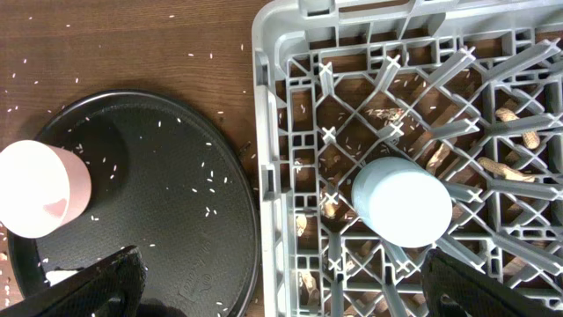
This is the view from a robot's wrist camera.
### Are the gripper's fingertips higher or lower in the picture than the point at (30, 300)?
higher

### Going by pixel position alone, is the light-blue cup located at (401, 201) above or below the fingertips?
above

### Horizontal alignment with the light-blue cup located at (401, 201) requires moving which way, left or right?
right

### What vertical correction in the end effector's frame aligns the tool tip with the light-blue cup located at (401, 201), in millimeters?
42 down

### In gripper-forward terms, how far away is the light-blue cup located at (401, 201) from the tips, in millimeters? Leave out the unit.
102

